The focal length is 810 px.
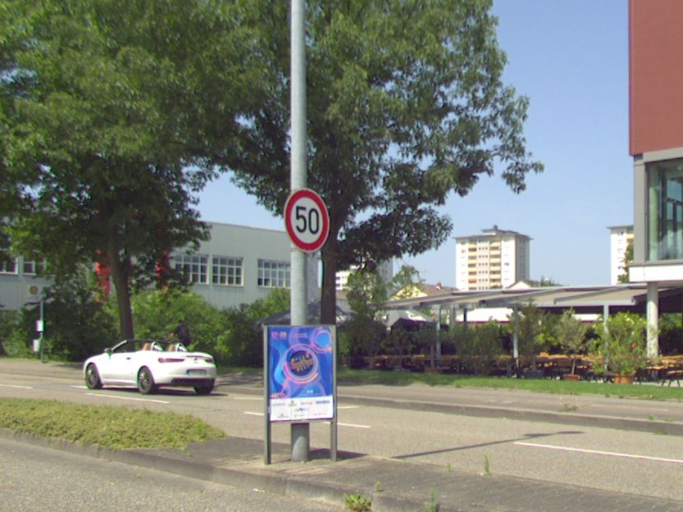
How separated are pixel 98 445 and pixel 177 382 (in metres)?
9.77

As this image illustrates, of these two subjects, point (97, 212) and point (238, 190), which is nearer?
point (238, 190)

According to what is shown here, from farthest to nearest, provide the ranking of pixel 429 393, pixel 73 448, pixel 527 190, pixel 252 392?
pixel 527 190, pixel 252 392, pixel 429 393, pixel 73 448

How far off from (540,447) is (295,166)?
1439 centimetres

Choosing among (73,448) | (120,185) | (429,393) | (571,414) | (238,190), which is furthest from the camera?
(238,190)

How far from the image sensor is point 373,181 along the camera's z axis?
22835mm

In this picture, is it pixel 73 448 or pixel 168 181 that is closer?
pixel 73 448

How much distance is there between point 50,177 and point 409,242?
1584 centimetres

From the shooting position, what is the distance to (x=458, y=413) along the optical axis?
16.2 m

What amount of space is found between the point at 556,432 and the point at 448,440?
2.77m

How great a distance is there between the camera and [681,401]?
627 inches

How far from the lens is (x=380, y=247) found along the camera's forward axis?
24788mm

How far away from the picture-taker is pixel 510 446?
10.6m

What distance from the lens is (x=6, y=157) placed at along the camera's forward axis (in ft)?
94.9

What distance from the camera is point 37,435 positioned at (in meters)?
9.97

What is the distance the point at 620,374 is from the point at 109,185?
17447 mm

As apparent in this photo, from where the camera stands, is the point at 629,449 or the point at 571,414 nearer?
the point at 629,449

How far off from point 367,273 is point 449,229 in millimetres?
3184

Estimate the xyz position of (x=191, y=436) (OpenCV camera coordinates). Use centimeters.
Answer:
(-164, 195, 907)

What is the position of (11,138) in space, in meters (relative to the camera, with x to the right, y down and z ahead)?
(-10.70, -3.70, 27.97)

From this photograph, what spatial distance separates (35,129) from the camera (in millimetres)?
28205

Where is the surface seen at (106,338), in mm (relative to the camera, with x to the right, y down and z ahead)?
(-12860, 4451, 45918)

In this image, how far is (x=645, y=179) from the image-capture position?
2574 cm
